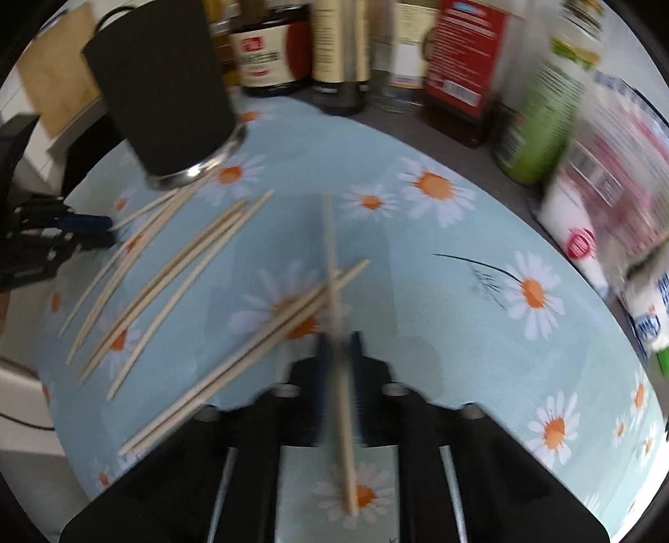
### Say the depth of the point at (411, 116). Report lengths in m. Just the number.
0.220

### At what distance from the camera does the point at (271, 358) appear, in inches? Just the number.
5.0

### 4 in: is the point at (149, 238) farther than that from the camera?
Yes.

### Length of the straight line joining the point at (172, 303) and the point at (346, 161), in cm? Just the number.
16.2

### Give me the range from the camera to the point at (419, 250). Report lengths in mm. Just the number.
151

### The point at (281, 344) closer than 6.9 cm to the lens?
No.

